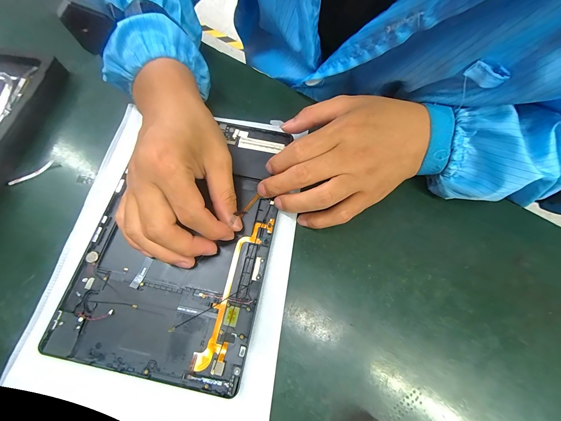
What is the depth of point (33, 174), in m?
0.23
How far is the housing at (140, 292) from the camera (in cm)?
22.1
